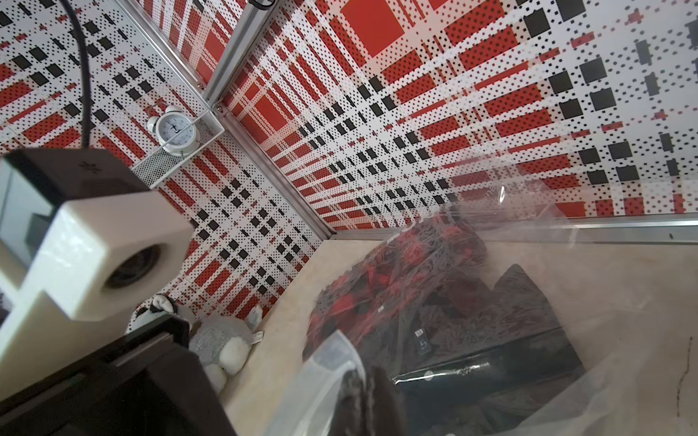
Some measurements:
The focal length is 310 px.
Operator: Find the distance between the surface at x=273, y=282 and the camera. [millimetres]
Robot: About 879 mm.
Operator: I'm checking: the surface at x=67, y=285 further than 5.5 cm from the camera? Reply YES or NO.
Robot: YES.
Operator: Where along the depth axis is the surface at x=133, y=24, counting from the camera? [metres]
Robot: About 0.708 m.
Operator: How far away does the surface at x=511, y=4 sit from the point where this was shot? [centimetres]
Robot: About 30.6 cm.
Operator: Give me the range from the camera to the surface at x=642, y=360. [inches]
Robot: About 10.1 in.
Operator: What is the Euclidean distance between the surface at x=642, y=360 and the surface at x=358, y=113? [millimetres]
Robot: About 469 mm.
